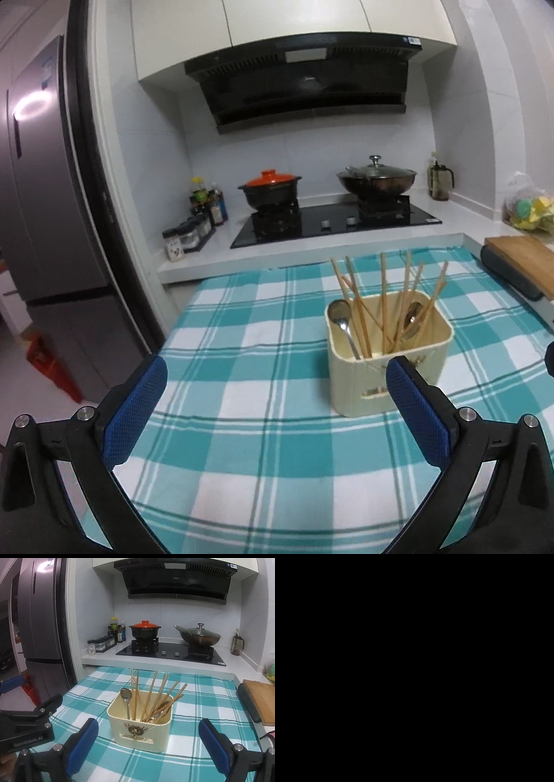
### how about the cream holder at pixel (140, 724), is it farther than 700 millimeters from the camera
Return JSON.
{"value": false}

### Guess how far the point at (147, 672) is from the lens. Give it in mm. A rough figure will do. Return JSON.
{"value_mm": 784}

### Does the point at (261, 645) appear closer to the camera than the point at (198, 605) in this picture? Return JSON.
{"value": true}

### How far from the camera would you say the point at (247, 608) is? Give it in mm. A rough figure will do. Return JSON.
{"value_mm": 756}

### Which one's further back, the point at (157, 751) or the point at (208, 576)? Return JSON.
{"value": "point at (208, 576)"}

### Please give distance of the point at (190, 699) from the cream holder at pixel (140, 724). Give it in mm. A rough figure will do. Return JSON.
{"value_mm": 331}

